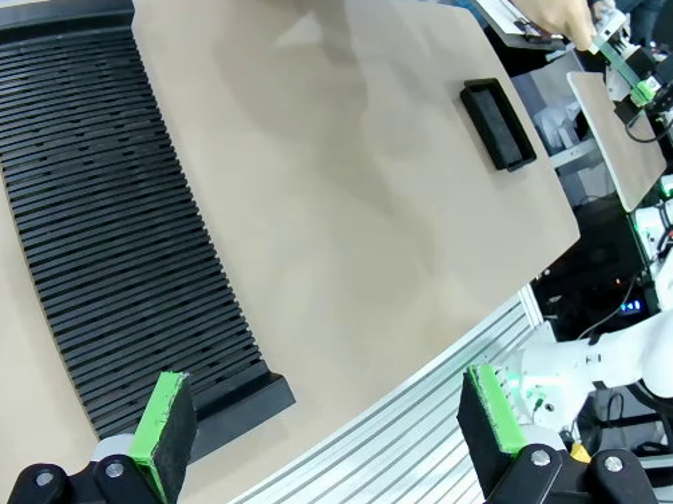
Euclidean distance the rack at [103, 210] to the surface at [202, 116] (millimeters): 176
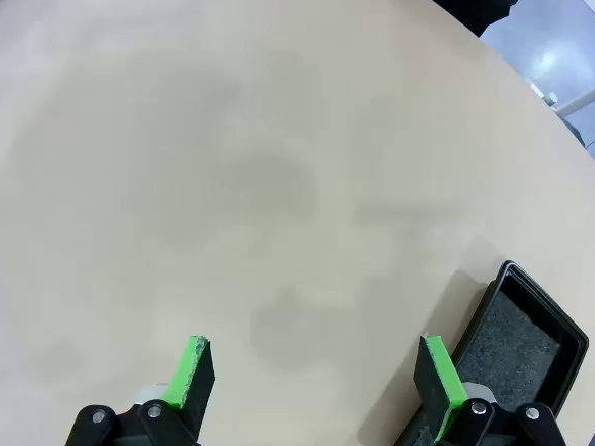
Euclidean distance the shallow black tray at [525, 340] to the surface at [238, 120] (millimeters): 299
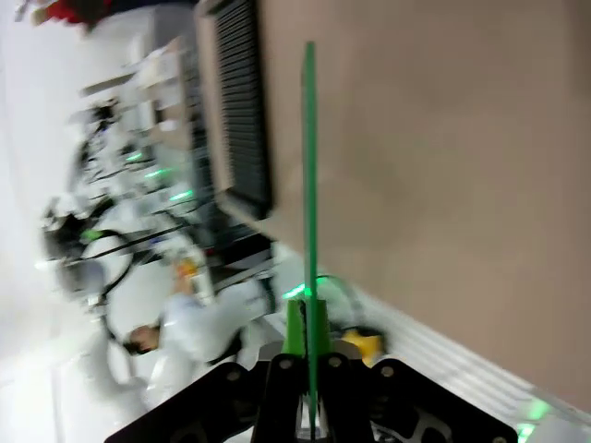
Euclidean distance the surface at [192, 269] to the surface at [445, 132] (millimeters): 2022
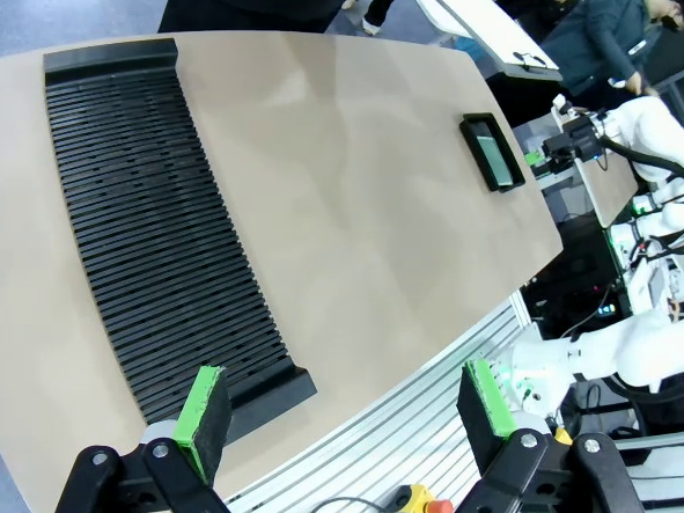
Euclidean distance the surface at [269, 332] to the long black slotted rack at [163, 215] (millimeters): 176
